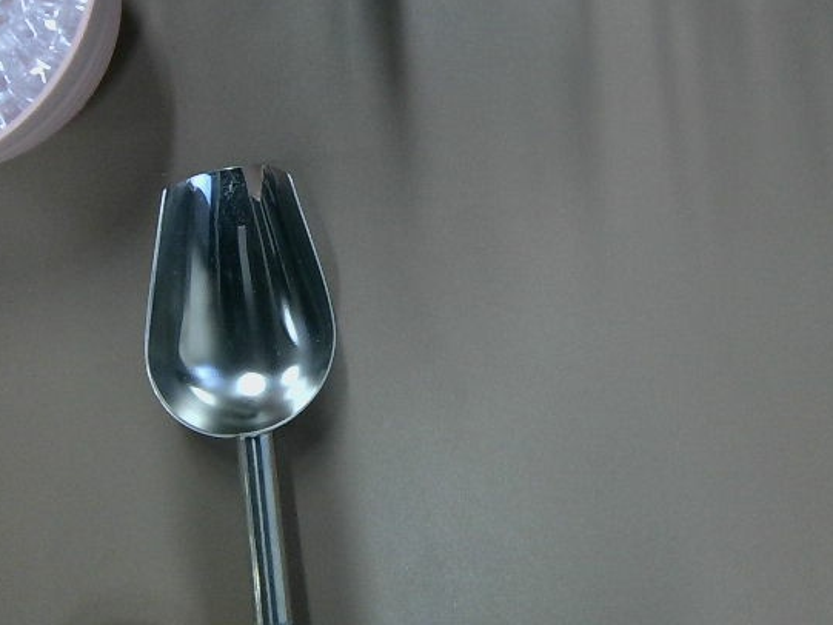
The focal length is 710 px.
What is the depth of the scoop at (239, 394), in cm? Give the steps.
True span ≈ 7.9 cm
Endpoints: (157, 394), (314, 394)
Span in the image = 314 − 157 = 157 px
Distance from the camera = focal length × true span / span in the image = 710 × 7.9 / 157 = 35.7 cm
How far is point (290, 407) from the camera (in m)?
0.366
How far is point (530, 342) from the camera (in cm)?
40.8
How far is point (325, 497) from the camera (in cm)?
40.3
